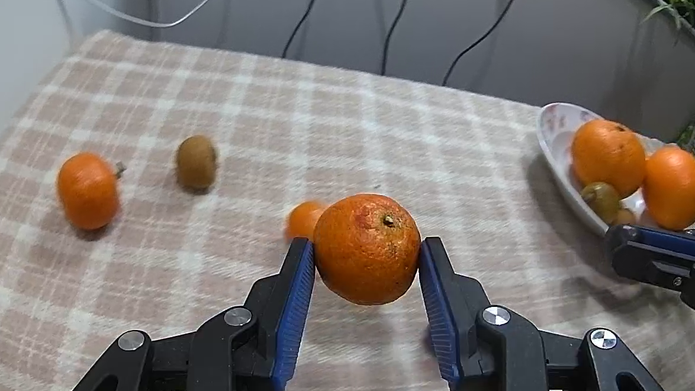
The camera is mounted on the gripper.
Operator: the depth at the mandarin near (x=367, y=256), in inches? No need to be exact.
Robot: ~4 in.
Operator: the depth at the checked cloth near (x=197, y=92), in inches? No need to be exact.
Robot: ~9 in.
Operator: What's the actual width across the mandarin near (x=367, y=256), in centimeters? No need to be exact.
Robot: ~3 cm.
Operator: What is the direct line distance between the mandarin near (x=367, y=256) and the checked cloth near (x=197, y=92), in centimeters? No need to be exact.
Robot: ~19 cm.
